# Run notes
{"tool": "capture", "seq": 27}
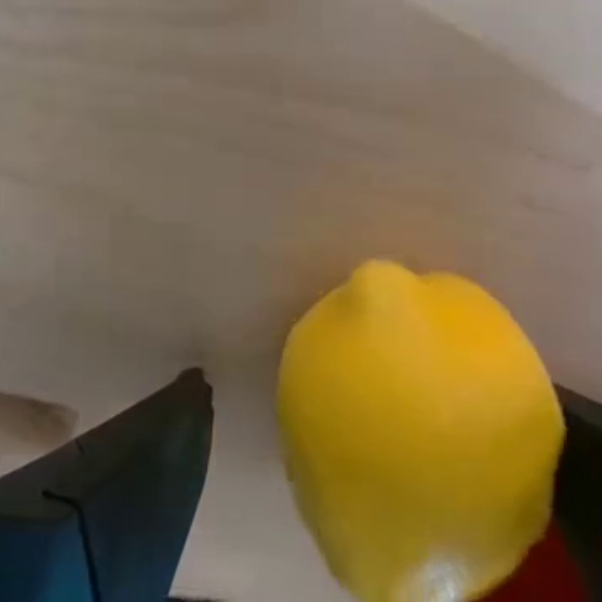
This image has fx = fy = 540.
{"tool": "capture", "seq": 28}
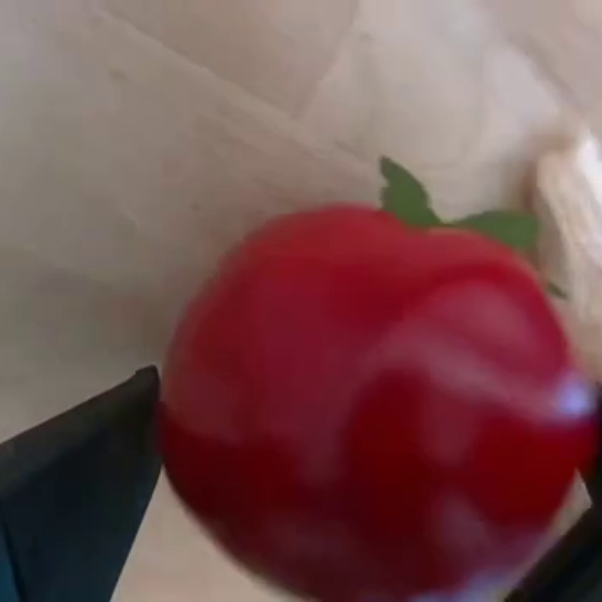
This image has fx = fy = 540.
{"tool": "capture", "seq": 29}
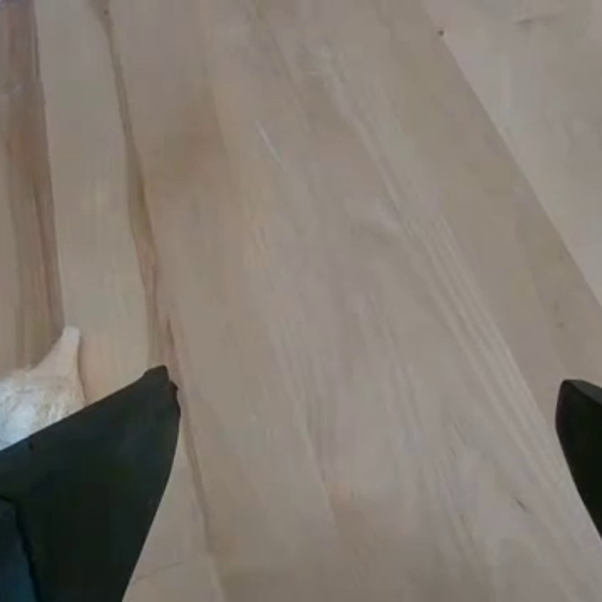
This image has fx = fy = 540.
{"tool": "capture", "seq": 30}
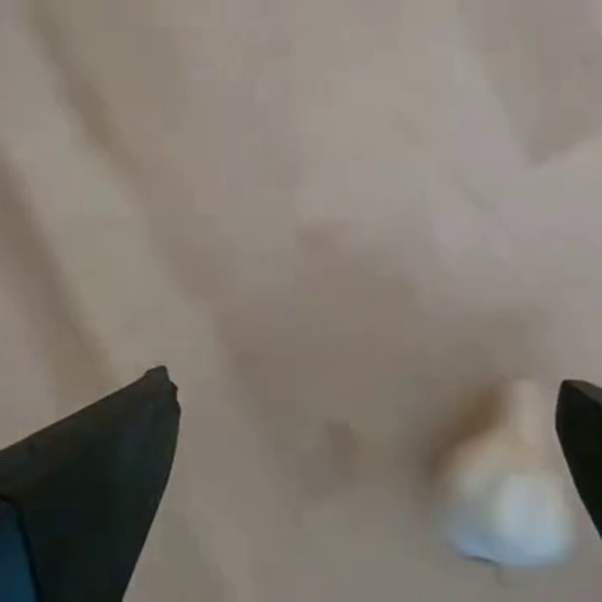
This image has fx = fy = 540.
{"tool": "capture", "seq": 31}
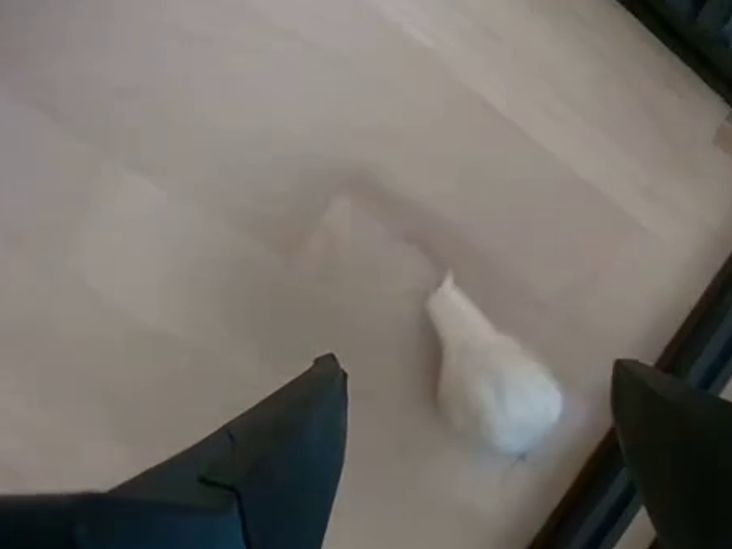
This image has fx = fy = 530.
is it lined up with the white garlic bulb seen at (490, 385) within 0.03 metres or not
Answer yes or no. No
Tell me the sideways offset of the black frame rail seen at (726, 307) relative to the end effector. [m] 0.117 metres right
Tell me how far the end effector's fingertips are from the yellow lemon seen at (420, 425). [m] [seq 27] 0.033 metres
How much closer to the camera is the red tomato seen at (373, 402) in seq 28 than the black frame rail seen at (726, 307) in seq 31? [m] 0.155 metres
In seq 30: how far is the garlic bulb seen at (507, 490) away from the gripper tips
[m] 0.094 metres
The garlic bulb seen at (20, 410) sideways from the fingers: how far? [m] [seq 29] 0.121 metres left
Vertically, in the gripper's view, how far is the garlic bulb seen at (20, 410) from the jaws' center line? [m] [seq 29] 0.049 metres down
